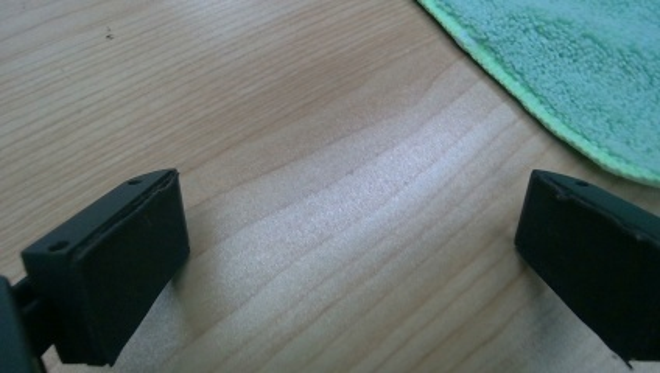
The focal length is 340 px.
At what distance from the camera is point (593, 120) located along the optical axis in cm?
11.3

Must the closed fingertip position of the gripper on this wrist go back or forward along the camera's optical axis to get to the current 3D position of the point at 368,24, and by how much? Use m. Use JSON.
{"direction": "forward", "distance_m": 0.018}

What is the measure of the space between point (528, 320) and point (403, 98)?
77mm

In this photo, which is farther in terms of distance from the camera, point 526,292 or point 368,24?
point 368,24

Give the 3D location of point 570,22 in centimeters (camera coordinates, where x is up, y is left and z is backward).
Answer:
(6.2, -9.1, -12.7)

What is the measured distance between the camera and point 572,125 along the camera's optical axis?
111 millimetres

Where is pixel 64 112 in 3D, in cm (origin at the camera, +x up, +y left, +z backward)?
(2.5, 8.9, -11.3)

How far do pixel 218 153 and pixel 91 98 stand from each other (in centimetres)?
5.1

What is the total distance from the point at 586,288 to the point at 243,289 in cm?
8.0

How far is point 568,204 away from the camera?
0.230 feet

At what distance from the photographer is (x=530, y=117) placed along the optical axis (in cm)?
11.4

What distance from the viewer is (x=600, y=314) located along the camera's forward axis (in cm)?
6.6

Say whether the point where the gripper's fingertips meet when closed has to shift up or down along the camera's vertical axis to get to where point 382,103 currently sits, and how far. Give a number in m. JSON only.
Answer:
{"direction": "up", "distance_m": 0.031}

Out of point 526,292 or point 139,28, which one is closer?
point 526,292

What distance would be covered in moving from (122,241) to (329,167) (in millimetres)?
61

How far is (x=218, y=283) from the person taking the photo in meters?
0.092

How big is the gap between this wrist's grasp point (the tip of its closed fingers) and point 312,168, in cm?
1.8

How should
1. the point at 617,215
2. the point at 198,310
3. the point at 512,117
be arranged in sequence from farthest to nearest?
the point at 512,117, the point at 198,310, the point at 617,215

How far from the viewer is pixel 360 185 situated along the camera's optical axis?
0.340 feet

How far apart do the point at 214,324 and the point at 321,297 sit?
0.029 metres

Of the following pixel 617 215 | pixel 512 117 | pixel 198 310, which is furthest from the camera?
pixel 512 117

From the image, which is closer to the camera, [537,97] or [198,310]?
[198,310]

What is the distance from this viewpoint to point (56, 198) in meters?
0.101

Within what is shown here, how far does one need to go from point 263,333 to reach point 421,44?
0.112 meters

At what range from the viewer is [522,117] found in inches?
4.50

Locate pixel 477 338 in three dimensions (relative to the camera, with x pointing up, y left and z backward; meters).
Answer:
(-0.040, -0.038, -0.088)

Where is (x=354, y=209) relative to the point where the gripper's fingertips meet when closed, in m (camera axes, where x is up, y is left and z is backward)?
(-0.005, 0.003, 0.011)
